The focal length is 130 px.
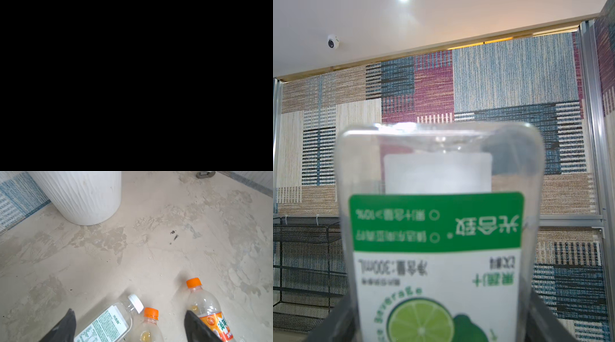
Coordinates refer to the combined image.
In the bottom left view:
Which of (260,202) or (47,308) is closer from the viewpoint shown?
(47,308)

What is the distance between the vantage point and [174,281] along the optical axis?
1.137 feet

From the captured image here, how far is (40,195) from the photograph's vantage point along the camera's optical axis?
0.419 metres

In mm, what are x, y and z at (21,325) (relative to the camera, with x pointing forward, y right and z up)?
(298, -262, -146)

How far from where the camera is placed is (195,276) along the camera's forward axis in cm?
35.5

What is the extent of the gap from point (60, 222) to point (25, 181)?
0.153 metres

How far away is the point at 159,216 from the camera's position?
0.423 meters

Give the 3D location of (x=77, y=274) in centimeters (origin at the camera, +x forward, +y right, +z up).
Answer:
(34.4, -16.0, -4.3)

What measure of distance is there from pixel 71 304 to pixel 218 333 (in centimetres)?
32.0

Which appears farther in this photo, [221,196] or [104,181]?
[221,196]

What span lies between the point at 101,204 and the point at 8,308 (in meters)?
0.331

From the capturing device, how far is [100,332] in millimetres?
265

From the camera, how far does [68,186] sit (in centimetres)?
25.9

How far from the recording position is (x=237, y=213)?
436 mm

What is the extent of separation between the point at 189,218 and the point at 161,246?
140 mm

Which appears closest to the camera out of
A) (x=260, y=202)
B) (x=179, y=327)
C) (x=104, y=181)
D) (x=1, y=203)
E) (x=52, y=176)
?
(x=52, y=176)

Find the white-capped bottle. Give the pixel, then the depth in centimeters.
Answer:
(104, 328), 26.8 centimeters

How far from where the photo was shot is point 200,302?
309mm
